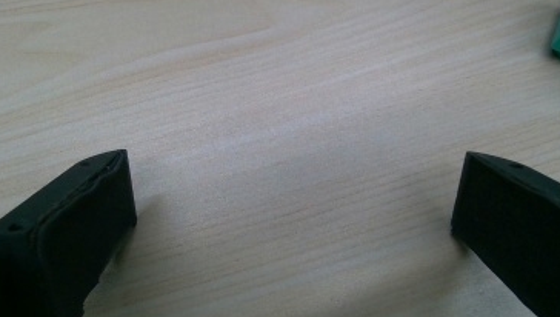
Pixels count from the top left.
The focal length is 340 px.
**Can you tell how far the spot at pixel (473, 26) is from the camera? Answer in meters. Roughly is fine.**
roughly 0.13 meters

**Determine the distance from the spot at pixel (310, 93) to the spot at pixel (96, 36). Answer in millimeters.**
roughly 87 millimeters

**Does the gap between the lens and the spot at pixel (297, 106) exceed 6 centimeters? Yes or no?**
yes

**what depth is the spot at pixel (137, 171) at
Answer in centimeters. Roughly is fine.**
roughly 10 centimeters

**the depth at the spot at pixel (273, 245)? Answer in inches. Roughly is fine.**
roughly 4 inches

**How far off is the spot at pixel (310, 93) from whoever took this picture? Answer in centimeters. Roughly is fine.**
roughly 12 centimeters

